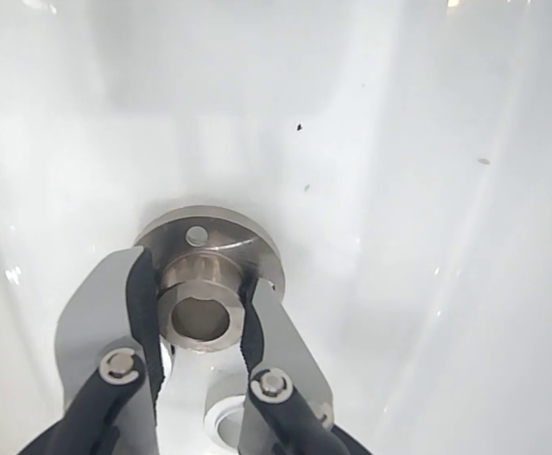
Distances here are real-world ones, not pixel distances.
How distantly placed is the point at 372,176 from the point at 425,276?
0.046m

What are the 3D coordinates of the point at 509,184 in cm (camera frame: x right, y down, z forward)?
(7.3, -1.3, 13.9)

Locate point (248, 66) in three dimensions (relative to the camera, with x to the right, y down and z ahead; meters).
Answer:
(-0.008, -0.045, 0.117)

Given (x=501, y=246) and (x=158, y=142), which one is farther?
(x=501, y=246)

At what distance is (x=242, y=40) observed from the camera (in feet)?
0.372

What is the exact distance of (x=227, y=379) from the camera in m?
0.170

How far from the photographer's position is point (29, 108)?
11.4 centimetres

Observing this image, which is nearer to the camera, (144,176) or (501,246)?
(144,176)

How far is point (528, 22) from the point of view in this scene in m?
0.118

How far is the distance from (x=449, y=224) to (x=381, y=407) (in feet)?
0.317

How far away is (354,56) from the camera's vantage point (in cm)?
11.8

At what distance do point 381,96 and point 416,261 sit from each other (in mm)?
60

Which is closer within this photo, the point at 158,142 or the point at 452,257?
the point at 158,142

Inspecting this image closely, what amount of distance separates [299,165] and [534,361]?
0.448 feet

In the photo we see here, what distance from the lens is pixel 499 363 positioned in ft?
0.576

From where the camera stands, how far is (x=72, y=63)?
111 mm

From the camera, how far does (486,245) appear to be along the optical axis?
0.148 meters

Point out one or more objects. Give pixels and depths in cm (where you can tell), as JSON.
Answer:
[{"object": "pale ring", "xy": [225, 424]}, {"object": "metal flanged bushing", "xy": [209, 246], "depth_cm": 12.6}]
